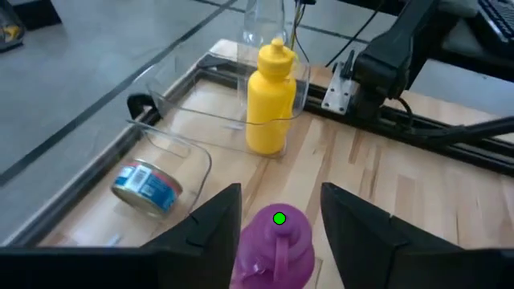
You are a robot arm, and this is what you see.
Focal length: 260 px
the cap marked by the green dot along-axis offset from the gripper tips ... 6.0 centimetres
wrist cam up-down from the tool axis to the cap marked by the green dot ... down by 5.6 centimetres
